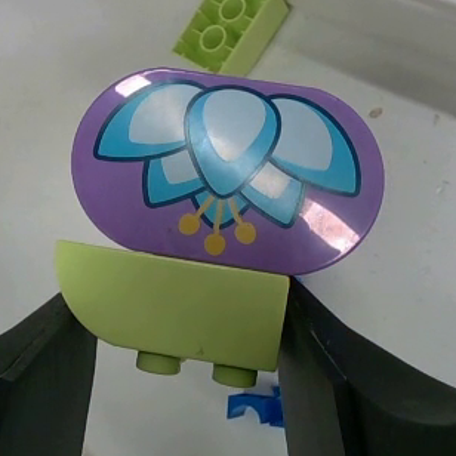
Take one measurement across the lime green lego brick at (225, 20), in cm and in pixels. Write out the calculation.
Physical size ≈ 3.7 cm
Opposite edges: (200, 4), (265, 46)
Size in the image = √((265 − 200)² + (46 − 4)²) = 77 px
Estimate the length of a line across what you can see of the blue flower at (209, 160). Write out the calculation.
Physical size ≈ 3.8 cm
Opposite edges: (143, 192), (318, 108)
Size in the image = √((318 − 143)² + (192 − 108)²) = 194 px
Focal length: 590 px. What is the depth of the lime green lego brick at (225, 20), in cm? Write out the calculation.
Depth = focal length × physical size ÷ size in the image = 590 × 3.7 ÷ 77 = 28.4 cm
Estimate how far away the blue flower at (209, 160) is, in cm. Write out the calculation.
Depth = focal length × physical size ÷ size in the image = 590 × 3.8 ÷ 194 = 11.6 cm
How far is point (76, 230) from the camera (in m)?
0.307
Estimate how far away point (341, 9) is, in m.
0.245
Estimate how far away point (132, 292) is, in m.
0.116
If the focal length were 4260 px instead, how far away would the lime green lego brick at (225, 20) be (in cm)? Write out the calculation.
Depth = focal length × physical size ÷ size in the image = 4260 × 3.7 ÷ 77 = 204.7 cm
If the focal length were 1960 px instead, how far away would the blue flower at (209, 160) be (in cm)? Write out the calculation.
Depth = focal length × physical size ÷ size in the image = 1960 × 3.8 ÷ 194 = 38.4 cm
